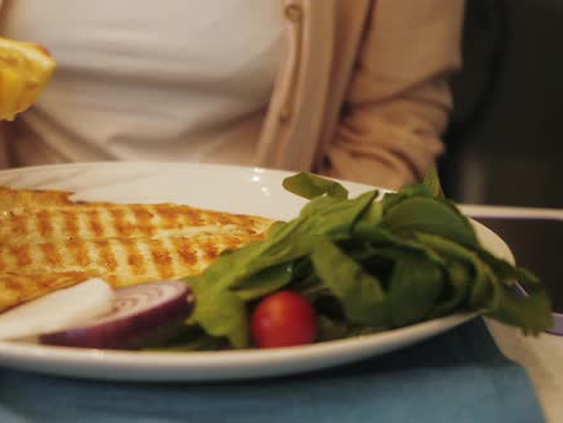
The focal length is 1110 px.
Which of these two is further from the camera: the cherry tomato at x=283, y=320, the lemon wedge at x=17, y=74? -> The lemon wedge
Estimate, in the real 3D scene, the distance from the lemon wedge at x=17, y=74 to the cherry tomato at x=283, y=320. Say it as you would aloud. -> Eighteen centimetres
I want to know how far the red onion slice at x=131, y=317 is from the camera. Say it as you would aloud. -> Forty-four centimetres
depth from camera for the point at x=283, y=266
Say it as you would aloud. -> Forty-seven centimetres
What's the distance from my viewpoint to the point at x=47, y=18? Say it as you would aloud. -> Seventy-seven centimetres
What's the range from the camera to the point at x=431, y=222? Say it as you would aloud. -> Forty-five centimetres
